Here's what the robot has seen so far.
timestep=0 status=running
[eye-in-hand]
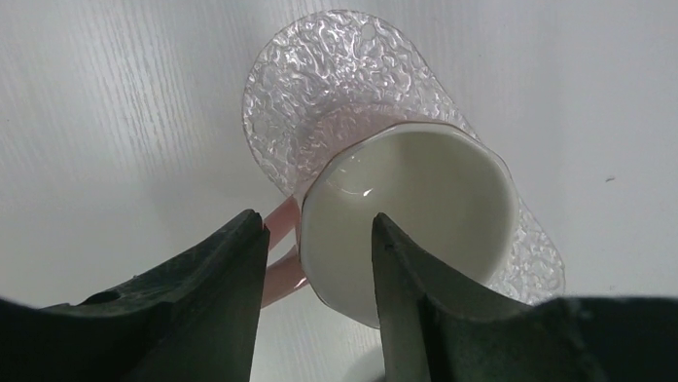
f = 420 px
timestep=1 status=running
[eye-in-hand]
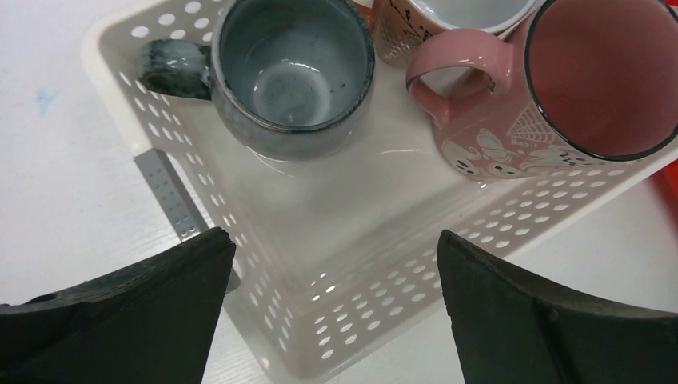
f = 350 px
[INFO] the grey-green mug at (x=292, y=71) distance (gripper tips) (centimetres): 14.7
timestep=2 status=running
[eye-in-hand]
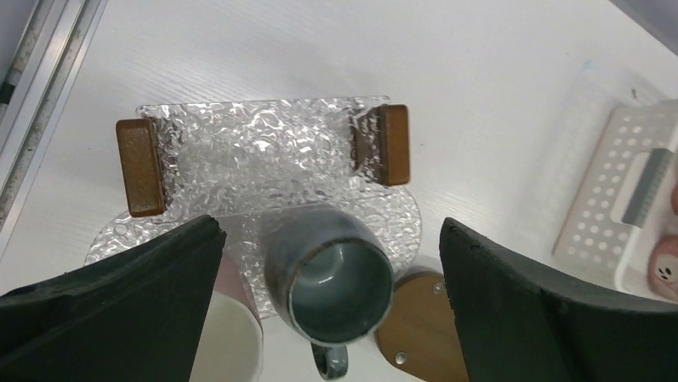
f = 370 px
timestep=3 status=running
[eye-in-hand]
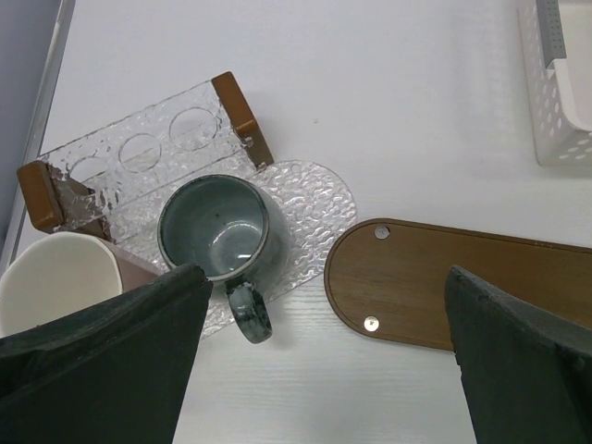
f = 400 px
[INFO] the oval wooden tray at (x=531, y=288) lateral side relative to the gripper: right
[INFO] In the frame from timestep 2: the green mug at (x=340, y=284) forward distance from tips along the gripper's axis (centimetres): 5.1
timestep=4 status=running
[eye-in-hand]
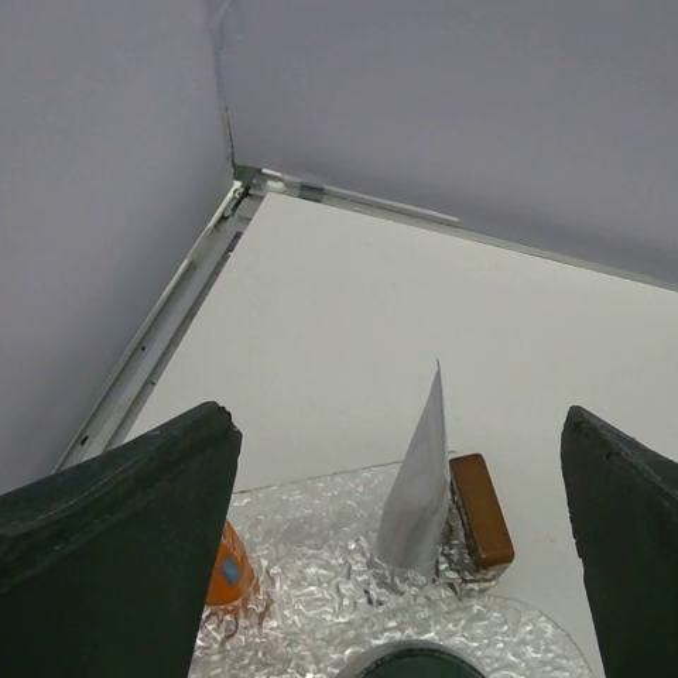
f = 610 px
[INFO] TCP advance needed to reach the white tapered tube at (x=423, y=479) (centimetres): 3.6
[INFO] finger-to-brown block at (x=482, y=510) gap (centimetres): 18.3
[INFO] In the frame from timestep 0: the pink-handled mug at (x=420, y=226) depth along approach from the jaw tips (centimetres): 2.5
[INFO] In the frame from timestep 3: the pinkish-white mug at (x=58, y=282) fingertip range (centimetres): 22.1
